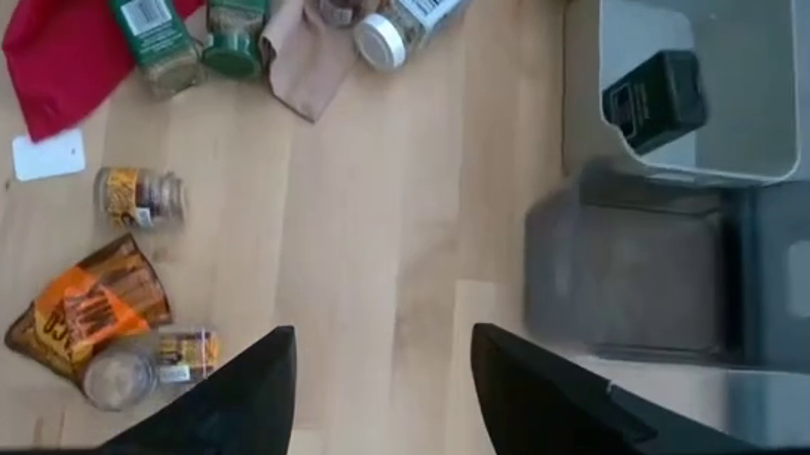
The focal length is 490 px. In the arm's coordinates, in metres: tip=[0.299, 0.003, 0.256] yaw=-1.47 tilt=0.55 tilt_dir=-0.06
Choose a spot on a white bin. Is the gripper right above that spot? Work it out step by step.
White bin: at (742, 150)
Spot straight below the gripper: (318, 353)
Error right in the picture ≈ 0.337 m
Error up in the picture ≈ 0.163 m
Picture right, in the arm's axes = (cos(yaw), sin(yaw)) = (cos(-1.47), sin(-1.47)) = (0.101, -0.995)
Picture up, in the arm's axes = (-sin(yaw), cos(yaw)) = (0.995, 0.101)
Move = error right · picture right + error up · picture up = 0.337 · (0.101, -0.995) + 0.163 · (0.995, 0.101) = (0.196, -0.319) m
Target = tip + move = (0.299, 0.003) + (0.196, -0.319) = (0.495, -0.316) m
Distance to move = √(0.196² + (-0.319)²) = 0.374 m
Lined up (within 0.02 m)? 0.374 ≥ 0.02, so no
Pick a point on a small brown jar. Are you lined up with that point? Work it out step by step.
Small brown jar: at (138, 193)
Spot straight below the gripper: (318, 353)
Error right in the picture ≈ -0.126 m
Error up in the picture ≈ 0.105 m
Picture right, in the arm's axes = (cos(yaw), sin(yaw)) = (cos(-1.47), sin(-1.47)) = (0.101, -0.995)
Picture up, in the arm's axes = (-sin(yaw), cos(yaw)) = (0.995, 0.101)
Move = error right · picture right + error up · picture up = -0.126 · (0.101, -0.995) + 0.105 · (0.995, 0.101) = (0.092, 0.136) m
Target = tip + move = (0.299, 0.003) + (0.092, 0.136) = (0.391, 0.139) m
Distance to move = √(0.092² + 0.136²) = 0.164 m
Lined up (within 0.02 m)? 0.164 ≥ 0.02, so no
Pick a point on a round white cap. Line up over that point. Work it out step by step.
Round white cap: at (379, 42)
Spot straight below the gripper: (318, 353)
Error right in the picture ≈ 0.040 m
Error up in the picture ≈ 0.233 m
Picture right, in the arm's axes = (cos(yaw), sin(yaw)) = (cos(-1.47), sin(-1.47)) = (0.101, -0.995)
Picture up, in the arm's axes = (-sin(yaw), cos(yaw)) = (0.995, 0.101)
Move = error right · picture right + error up · picture up = 0.040 · (0.101, -0.995) + 0.233 · (0.995, 0.101) = (0.236, -0.016) m
Target = tip + move = (0.299, 0.003) + (0.236, -0.016) = (0.535, -0.013) m
Distance to move = √(0.236² + (-0.016)²) = 0.237 m
Lined up already (within 0.02 m)? 0.237 ≥ 0.02, so no
